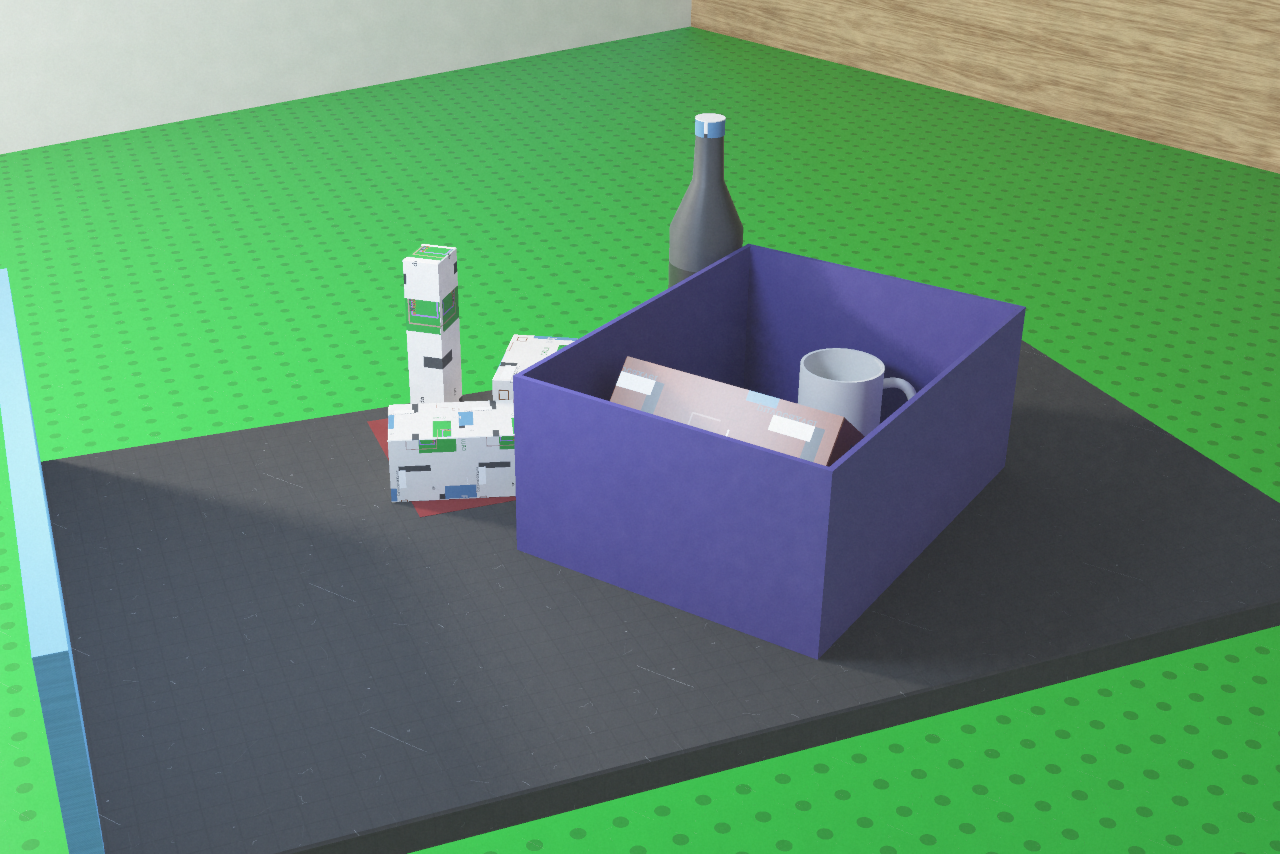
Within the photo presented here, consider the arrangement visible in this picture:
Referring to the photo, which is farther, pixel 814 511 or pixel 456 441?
pixel 456 441

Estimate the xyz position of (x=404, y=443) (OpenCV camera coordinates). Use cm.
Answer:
(-21.6, 1.5, 144.5)

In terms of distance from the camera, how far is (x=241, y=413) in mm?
3116

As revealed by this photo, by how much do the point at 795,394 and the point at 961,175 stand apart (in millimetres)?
3120

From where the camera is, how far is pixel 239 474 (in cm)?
151.7

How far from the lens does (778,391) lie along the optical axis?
65.56 inches

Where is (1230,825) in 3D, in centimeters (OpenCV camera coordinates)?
(77.5, 52.3, 206.4)

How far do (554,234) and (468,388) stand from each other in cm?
95.7

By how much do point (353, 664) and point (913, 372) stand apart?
64.3cm

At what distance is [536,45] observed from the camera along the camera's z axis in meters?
5.84

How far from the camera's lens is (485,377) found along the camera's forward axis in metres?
3.29

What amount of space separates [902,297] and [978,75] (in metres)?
4.07

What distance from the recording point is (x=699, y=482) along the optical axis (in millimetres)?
1253

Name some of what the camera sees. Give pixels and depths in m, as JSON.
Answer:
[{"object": "box", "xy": [433, 324], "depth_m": 1.500}]

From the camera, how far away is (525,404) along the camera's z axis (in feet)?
4.35

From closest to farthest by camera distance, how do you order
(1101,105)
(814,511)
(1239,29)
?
(814,511) < (1239,29) < (1101,105)

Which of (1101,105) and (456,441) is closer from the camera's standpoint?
(456,441)

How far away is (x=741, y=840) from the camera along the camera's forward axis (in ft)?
6.64
